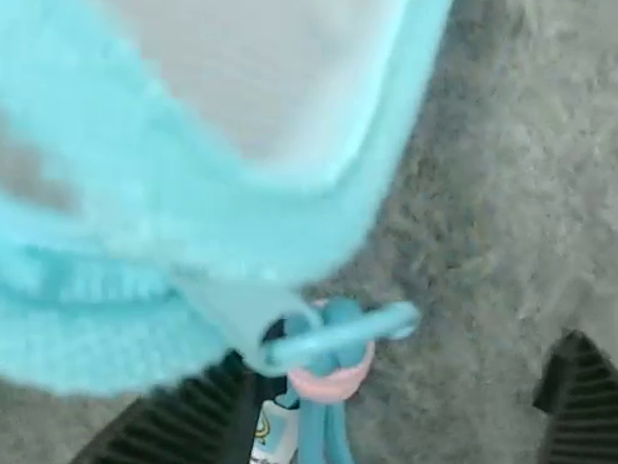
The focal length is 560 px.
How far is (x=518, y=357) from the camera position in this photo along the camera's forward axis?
0.558 feet

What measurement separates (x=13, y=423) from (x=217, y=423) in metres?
0.087

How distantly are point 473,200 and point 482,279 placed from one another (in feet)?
0.082

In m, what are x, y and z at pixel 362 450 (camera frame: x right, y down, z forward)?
(0.015, 0.063, 0.161)

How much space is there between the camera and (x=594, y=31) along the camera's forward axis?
0.629 feet

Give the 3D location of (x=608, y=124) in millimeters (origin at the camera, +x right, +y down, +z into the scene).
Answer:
(101, -36, 186)

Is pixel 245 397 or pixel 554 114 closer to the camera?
pixel 245 397

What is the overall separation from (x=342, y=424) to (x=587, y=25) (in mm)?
156

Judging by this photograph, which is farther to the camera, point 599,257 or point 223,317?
point 599,257

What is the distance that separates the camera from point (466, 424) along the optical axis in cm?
16.5

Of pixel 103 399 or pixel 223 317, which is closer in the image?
pixel 223 317

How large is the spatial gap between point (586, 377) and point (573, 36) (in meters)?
0.132

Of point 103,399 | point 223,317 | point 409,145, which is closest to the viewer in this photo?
point 223,317

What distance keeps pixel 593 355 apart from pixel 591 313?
72 mm

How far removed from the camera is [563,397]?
0.331 feet

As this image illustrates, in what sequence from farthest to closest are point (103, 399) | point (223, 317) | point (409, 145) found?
1. point (409, 145)
2. point (103, 399)
3. point (223, 317)

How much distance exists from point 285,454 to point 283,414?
13 millimetres

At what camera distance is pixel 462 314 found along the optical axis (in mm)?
170

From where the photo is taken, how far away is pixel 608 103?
18.8 centimetres

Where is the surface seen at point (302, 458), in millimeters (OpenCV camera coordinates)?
(-2, 61, 152)

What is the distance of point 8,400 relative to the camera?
153mm

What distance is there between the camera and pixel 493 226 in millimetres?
176

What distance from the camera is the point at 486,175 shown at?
0.584 feet
